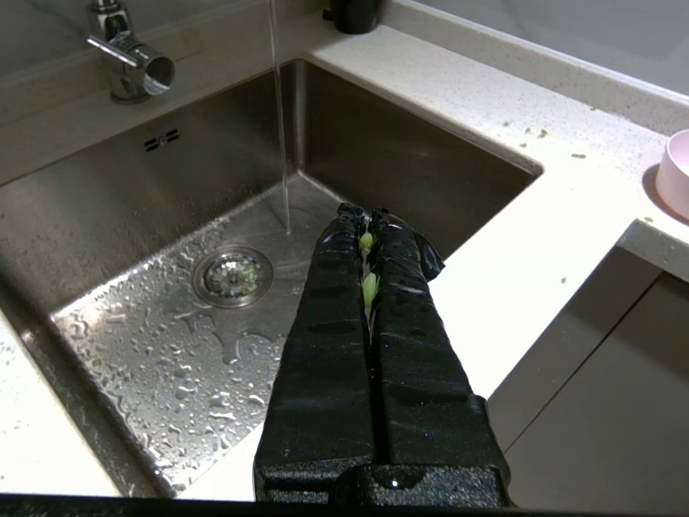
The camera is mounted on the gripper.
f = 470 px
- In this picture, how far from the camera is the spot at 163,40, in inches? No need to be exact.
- approx. 25 inches
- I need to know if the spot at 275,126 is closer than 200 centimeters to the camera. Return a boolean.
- true
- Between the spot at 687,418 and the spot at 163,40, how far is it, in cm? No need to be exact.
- approx. 83 centimeters
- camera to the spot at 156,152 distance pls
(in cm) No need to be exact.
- approx. 60 centimeters
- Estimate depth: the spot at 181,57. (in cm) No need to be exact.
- approx. 66 centimeters
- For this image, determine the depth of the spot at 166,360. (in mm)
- approx. 581 millimeters
